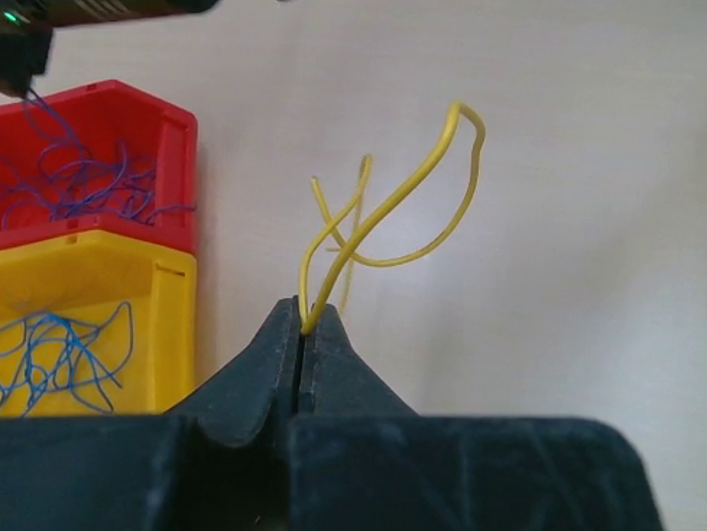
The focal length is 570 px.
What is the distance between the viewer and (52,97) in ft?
1.246

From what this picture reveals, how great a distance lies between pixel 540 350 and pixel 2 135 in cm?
39.8

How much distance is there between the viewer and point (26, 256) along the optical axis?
32.6 cm

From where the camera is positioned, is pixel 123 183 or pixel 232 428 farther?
pixel 123 183

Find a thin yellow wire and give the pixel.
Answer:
(420, 177)

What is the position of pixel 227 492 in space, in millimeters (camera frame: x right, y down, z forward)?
(-11, 19, 48)

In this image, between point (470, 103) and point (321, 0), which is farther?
point (321, 0)

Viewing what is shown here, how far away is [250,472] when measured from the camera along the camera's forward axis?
4.7 cm

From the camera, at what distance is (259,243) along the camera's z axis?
40.1 centimetres

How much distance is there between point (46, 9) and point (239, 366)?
5.75 inches

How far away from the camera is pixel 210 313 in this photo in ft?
1.255

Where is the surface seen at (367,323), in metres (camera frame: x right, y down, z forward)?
(0.009, 0.037, 0.367)

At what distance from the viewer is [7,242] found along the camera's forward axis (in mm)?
329

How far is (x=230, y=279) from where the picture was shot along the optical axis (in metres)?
0.392

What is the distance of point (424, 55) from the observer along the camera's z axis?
457 mm

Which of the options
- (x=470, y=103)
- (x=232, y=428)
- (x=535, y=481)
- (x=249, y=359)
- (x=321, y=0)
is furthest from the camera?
(x=321, y=0)

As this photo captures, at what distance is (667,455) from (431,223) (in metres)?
0.192

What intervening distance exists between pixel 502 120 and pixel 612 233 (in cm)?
11.4
